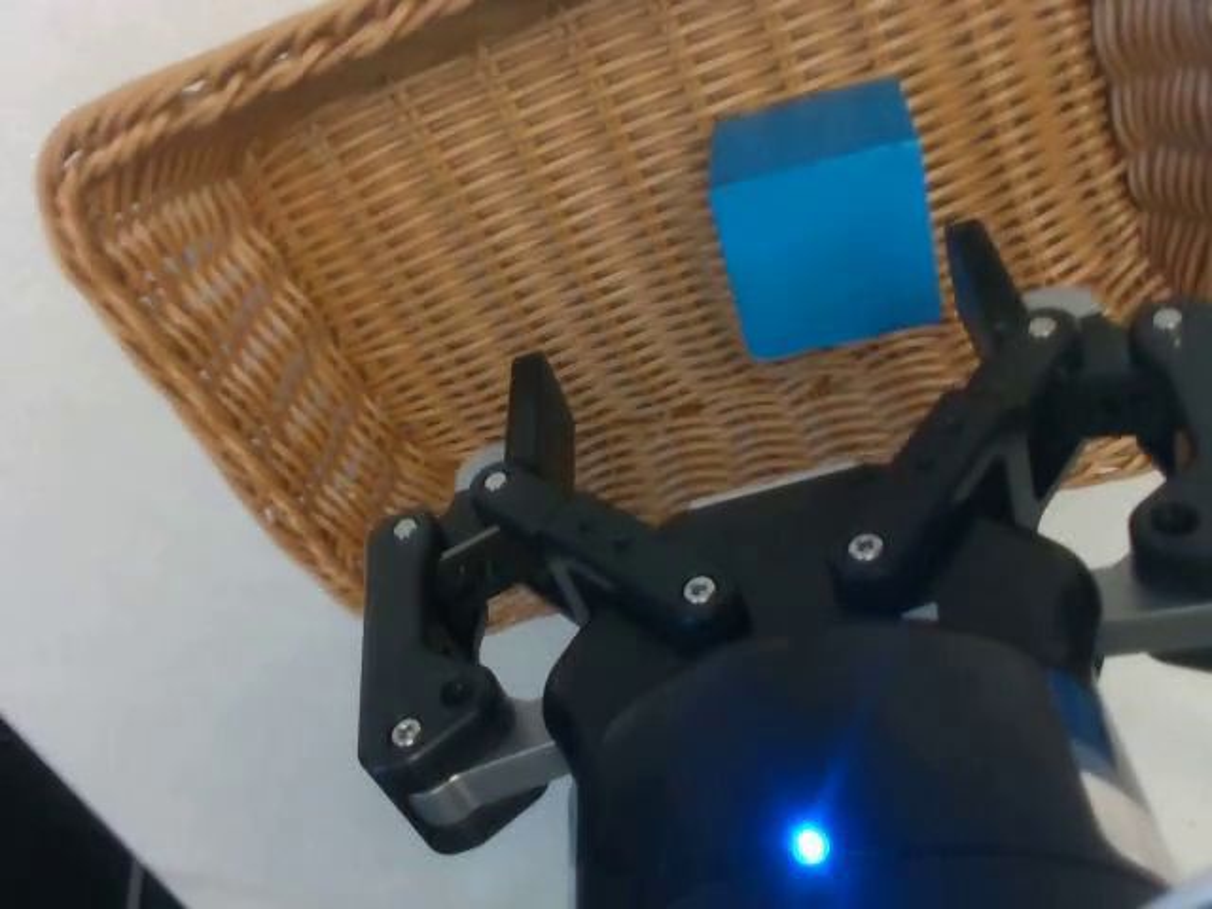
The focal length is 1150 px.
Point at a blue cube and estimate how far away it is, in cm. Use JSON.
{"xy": [819, 175], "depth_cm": 27.5}
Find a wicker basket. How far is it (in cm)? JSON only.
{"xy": [375, 199], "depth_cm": 34.3}
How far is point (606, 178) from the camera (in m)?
0.334
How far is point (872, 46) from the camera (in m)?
0.308
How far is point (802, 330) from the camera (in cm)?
29.9
